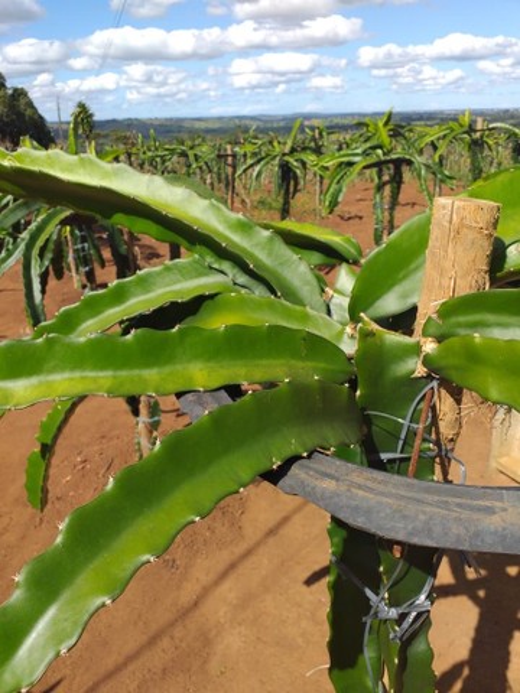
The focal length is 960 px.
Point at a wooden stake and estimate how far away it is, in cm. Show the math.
Pixel: (455, 279)
Edge pixels: (441, 441), (464, 198)
Span in the image = √((464 - 441)² + (441 - 198)²) = 244 px
Physical span ≈ 33.0 cm
Depth = focal length × physical span / span in the image = 960 × 33.0 / 244 = 129.8 cm
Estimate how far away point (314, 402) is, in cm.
127.1
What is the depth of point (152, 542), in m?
1.170
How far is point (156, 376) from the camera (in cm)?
131.6
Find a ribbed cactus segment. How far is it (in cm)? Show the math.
Pixel: (136, 296)
Edge pixels: (35, 331), (218, 272)
Span in the image = √((218 - 35)² + (331 - 272)²) = 192 px
Physical span ≈ 30.0 cm
Depth = focal length × physical span / span in the image = 960 × 30.0 / 192 = 150.0 cm
